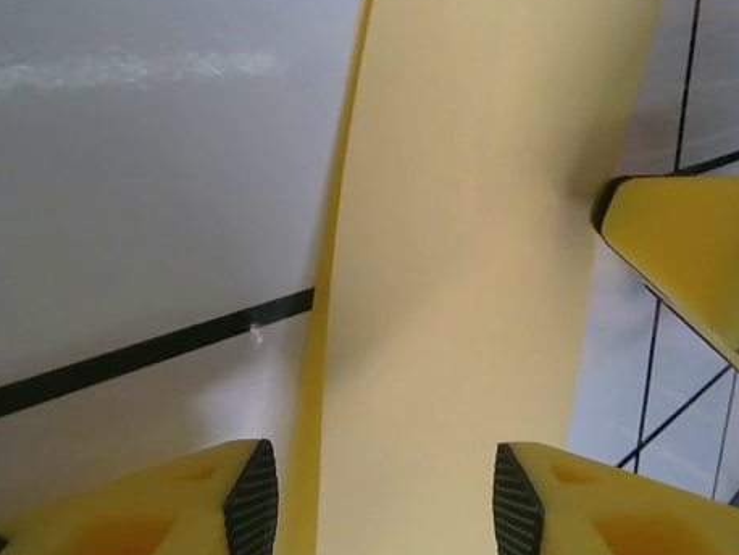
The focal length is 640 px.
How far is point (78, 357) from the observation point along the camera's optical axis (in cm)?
8.3

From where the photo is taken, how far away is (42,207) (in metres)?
0.07

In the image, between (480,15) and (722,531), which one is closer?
(722,531)

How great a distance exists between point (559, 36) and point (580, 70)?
0.01 metres

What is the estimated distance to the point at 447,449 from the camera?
0.15m

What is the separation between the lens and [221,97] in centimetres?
8.7

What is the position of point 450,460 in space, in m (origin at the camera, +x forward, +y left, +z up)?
(0.149, -0.019, -0.042)

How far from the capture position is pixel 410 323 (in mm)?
127

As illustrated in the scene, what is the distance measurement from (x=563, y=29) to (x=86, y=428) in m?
0.12

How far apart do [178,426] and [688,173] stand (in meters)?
0.18

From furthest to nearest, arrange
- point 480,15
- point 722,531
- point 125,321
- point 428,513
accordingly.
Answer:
point 428,513 > point 480,15 > point 125,321 > point 722,531

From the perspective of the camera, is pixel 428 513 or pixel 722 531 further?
pixel 428 513

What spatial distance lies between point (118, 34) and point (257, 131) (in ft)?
0.08

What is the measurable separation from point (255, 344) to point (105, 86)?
45 millimetres

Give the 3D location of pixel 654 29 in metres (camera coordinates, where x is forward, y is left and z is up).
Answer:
(0.165, -0.076, 0.066)

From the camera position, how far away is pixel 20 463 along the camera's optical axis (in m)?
0.08

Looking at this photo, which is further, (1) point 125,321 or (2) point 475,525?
(2) point 475,525

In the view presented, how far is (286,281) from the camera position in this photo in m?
0.10

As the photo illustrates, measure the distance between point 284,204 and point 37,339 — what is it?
3.9 centimetres

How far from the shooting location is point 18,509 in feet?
0.27

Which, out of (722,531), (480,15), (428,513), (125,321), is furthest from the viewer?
(428,513)

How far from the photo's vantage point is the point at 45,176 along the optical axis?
0.07 metres

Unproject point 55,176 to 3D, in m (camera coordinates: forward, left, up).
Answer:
(0.075, 0.037, 0.012)
